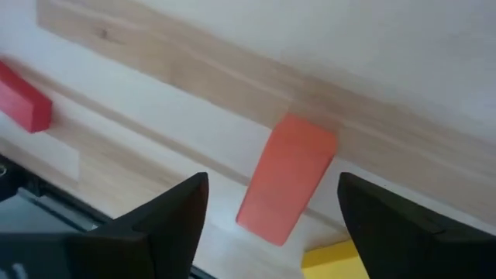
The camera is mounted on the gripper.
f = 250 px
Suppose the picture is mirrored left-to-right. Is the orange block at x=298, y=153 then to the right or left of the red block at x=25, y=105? Left.
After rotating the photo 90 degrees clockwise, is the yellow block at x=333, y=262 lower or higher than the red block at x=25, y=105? Lower.
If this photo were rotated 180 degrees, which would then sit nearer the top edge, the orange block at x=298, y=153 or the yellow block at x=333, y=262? The yellow block.
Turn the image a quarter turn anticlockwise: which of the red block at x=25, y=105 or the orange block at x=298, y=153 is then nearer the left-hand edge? The red block.
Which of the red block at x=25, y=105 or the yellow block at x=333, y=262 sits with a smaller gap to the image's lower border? The yellow block.
